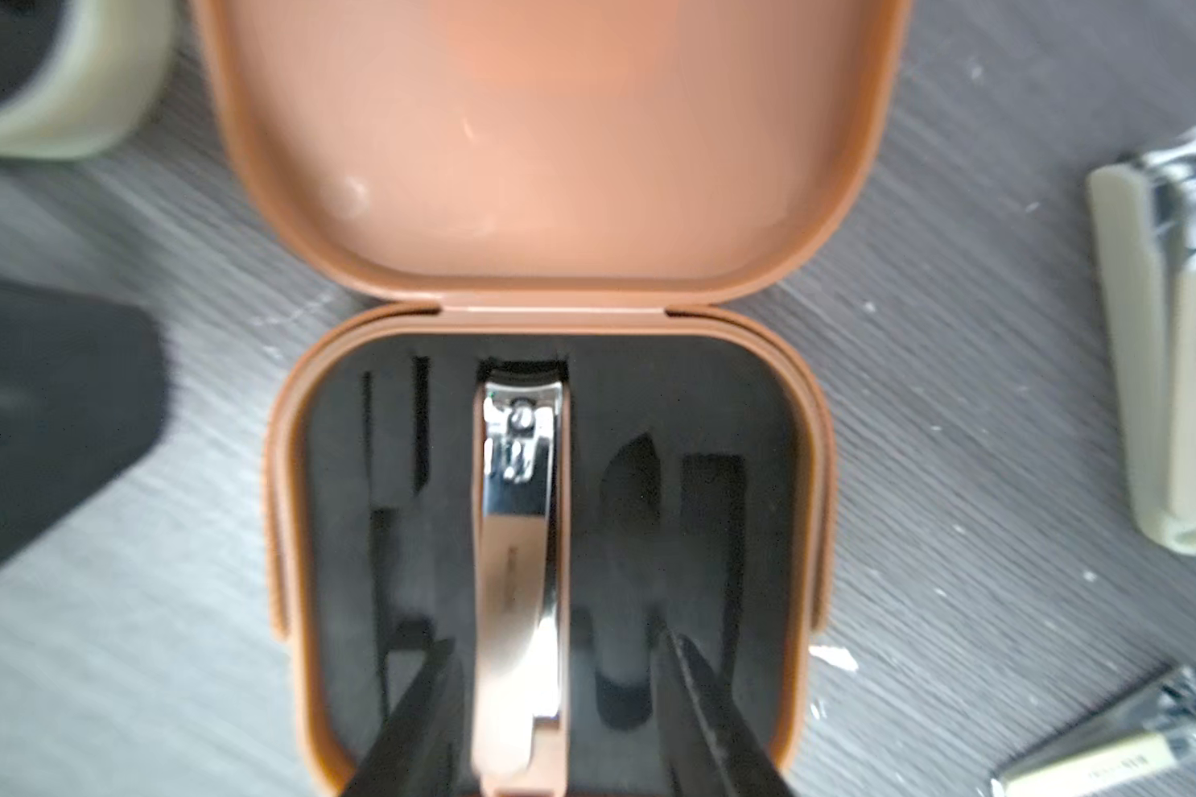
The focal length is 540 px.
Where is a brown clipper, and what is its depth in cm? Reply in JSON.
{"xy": [520, 536], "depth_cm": 10.0}
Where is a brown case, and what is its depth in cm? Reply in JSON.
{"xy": [289, 536], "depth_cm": 10.0}
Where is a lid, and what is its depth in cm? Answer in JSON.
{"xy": [540, 118], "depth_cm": 8.7}
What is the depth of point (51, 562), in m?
0.121
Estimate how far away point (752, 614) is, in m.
0.109
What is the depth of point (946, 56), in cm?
11.0
